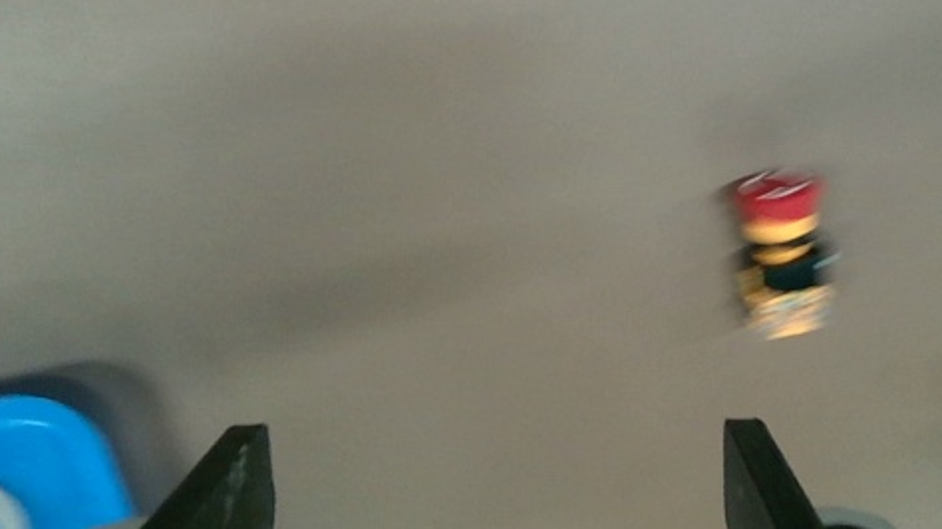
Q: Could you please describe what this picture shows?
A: A blurry view of a plain greyish surface shows a small object with red, orange-yellow and dark bands on the right, part of a bright blue rounded object at the lower left, and dark gripper fingers at the bottom.
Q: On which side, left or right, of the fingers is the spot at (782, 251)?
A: Right
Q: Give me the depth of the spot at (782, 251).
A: 37.3 cm
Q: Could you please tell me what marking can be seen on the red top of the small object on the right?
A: Whitish streaks
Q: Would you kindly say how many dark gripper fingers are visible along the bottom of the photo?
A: There are two dark gripper fingers visible.
